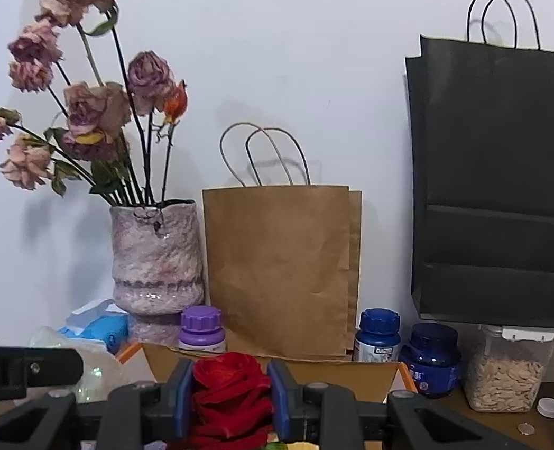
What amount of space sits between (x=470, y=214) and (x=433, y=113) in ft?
0.384

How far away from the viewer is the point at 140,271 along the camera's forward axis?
0.483 meters

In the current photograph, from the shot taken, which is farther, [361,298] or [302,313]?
[361,298]

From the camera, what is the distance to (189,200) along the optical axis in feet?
1.890

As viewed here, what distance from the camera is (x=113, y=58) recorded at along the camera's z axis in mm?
595

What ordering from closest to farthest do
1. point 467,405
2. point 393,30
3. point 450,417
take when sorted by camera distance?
point 450,417
point 467,405
point 393,30

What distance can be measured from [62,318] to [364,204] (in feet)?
2.029

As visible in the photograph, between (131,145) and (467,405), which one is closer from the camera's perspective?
(467,405)

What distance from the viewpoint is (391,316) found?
49.1cm

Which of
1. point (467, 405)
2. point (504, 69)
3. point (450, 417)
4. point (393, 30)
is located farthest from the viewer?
point (393, 30)

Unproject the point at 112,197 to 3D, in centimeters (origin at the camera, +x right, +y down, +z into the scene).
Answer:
(-22.8, -4.3, 51.5)

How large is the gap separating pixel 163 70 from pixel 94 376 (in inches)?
12.59

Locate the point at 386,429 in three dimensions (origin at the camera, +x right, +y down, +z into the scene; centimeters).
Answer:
(2.8, 4.9, 8.5)

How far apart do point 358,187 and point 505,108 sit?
9.05 inches

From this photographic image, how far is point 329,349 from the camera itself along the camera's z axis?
0.480 metres

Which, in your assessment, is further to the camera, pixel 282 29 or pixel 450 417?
pixel 282 29

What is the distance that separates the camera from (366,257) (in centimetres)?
54.0

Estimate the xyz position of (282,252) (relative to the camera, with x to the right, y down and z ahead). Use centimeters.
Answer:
(0.6, 3.4, 49.0)

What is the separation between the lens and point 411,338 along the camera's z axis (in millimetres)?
488

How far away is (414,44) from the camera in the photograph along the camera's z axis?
0.486 m

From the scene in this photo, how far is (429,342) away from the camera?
0.465 metres

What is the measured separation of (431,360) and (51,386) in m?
0.437

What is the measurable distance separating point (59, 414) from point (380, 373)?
1.346 feet
